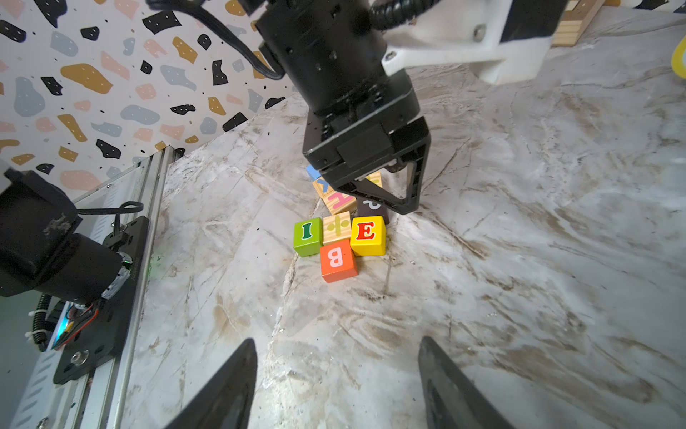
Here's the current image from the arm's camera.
**From the camera, how far is pixel (x=556, y=232), in m? Number only.**
0.185

**Point to the marble tabletop, then give the depth in m.**
(x=519, y=259), 0.182 m

**Depth of pixel (x=301, y=388) from the viewer, in m? Number only.**
0.178

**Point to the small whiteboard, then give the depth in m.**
no small whiteboard visible

